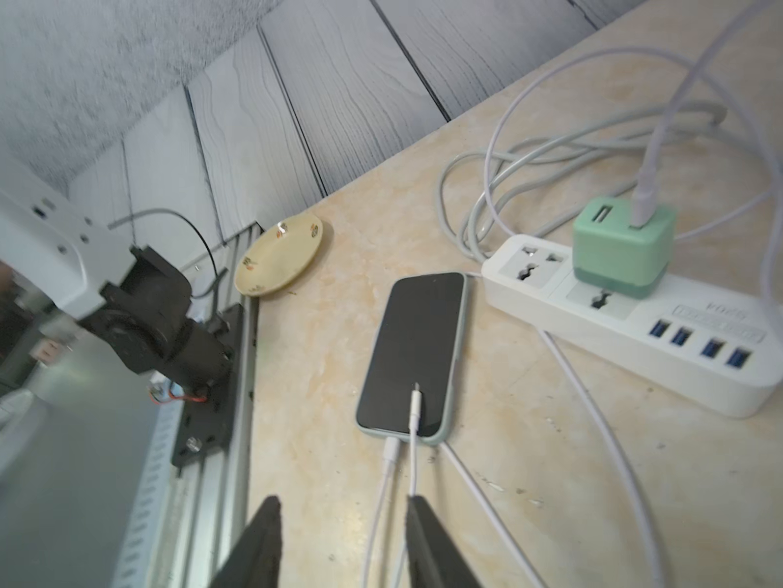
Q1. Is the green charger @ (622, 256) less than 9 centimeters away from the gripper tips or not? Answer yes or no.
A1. No

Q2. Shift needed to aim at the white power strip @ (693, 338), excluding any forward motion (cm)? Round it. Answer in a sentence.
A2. Shift it 17 centimeters right and 0 centimeters up.

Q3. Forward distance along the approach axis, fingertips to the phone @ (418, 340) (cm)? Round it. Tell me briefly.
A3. Estimated 17 centimeters.

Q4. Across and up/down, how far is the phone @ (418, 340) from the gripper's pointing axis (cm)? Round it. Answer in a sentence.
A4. You'd move 6 centimeters right and 5 centimeters down.

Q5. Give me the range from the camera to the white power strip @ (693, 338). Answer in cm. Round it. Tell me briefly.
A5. Close to 17 centimeters.

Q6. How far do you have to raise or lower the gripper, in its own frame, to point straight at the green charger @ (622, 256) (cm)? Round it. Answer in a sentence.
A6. Go 3 centimeters up.

